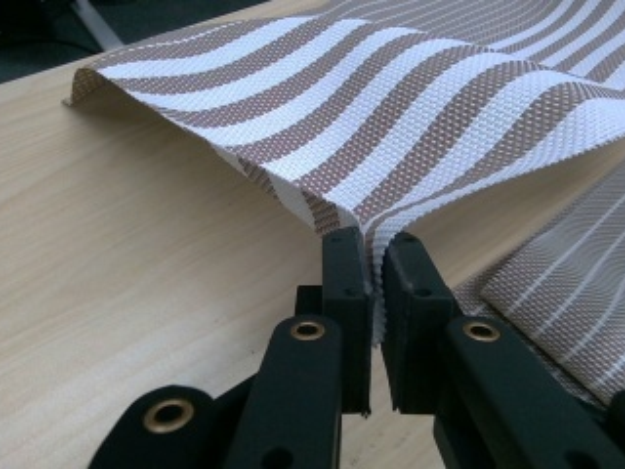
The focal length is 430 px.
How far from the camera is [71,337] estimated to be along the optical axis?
188mm

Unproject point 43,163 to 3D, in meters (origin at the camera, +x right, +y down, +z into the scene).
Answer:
(-0.155, -0.041, 0.251)

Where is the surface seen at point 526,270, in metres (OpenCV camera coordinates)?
(0.086, 0.015, 0.167)

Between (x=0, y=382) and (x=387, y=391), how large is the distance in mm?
158

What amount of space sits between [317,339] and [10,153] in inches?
10.46

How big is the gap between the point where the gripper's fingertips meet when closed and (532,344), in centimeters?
10.5

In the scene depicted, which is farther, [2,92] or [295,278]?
[2,92]

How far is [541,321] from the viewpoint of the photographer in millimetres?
159

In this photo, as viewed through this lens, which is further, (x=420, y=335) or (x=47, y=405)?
(x=47, y=405)

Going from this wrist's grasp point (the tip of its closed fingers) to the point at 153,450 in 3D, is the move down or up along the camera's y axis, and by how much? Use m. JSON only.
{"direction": "down", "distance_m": 0.019}

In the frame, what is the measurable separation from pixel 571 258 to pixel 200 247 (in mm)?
174

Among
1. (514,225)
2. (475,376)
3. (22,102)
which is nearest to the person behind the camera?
(475,376)

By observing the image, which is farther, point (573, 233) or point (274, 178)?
point (573, 233)

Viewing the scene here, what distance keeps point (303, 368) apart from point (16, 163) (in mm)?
260

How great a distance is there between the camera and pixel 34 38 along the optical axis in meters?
1.543

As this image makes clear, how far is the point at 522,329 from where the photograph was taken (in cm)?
16.6

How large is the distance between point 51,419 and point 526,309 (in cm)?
19.0

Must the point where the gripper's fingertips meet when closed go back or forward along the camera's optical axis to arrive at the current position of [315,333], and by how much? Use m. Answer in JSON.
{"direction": "back", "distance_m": 0.040}

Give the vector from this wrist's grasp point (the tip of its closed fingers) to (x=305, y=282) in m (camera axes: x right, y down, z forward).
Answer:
(-0.017, 0.015, 0.091)

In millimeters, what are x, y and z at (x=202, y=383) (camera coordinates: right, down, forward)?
(-45, 61, 176)

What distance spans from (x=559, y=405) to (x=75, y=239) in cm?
22.5

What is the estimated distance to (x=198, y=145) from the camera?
0.855 feet

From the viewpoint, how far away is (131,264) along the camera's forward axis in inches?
8.26

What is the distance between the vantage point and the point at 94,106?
0.283m

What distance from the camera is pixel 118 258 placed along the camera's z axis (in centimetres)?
21.2

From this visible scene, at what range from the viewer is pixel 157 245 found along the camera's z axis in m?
0.217

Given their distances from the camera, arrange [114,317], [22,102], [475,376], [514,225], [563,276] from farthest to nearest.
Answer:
[22,102] → [514,225] → [114,317] → [563,276] → [475,376]
